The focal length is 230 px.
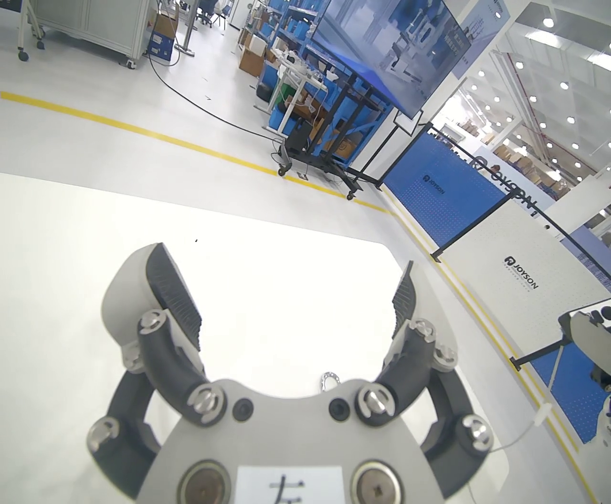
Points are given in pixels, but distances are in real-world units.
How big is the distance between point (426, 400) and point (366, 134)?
2.992m

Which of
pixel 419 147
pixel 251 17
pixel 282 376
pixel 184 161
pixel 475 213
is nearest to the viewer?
pixel 282 376

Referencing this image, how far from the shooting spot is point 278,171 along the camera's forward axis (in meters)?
2.215

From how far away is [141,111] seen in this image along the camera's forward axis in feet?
5.398

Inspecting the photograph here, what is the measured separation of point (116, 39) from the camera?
5.771ft

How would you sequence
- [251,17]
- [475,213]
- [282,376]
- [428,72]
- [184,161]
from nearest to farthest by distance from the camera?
[282,376], [184,161], [428,72], [475,213], [251,17]

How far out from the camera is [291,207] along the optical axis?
1933 mm

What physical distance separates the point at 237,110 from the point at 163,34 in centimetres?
118.6

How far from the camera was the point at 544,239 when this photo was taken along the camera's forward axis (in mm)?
2071

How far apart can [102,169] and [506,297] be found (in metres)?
3.638

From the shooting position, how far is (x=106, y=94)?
5.089ft

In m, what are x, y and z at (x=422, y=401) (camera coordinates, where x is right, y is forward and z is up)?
(0.226, 0.396, -0.269)

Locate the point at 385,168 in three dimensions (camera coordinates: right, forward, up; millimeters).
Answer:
(1277, 3251, 1210)

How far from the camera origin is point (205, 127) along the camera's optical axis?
204.2 centimetres

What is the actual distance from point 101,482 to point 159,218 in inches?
11.83

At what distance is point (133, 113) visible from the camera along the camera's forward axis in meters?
1.590

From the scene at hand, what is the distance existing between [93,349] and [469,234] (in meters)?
3.299

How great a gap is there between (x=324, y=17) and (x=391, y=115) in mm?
1513

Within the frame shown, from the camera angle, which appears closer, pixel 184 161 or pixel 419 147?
pixel 184 161

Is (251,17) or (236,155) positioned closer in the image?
(236,155)

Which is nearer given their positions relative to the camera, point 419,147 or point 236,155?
point 236,155

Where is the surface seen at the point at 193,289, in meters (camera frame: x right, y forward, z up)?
(-0.138, 0.302, -0.050)

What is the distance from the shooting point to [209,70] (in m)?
3.114
